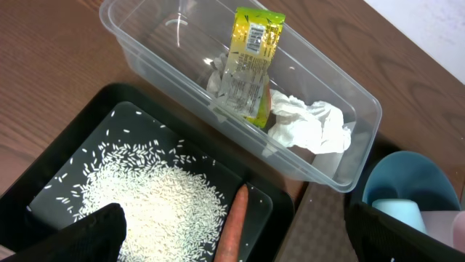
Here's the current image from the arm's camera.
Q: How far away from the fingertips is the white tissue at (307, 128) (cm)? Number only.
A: 23.3
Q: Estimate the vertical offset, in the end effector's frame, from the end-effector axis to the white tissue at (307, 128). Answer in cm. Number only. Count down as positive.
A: 5.9
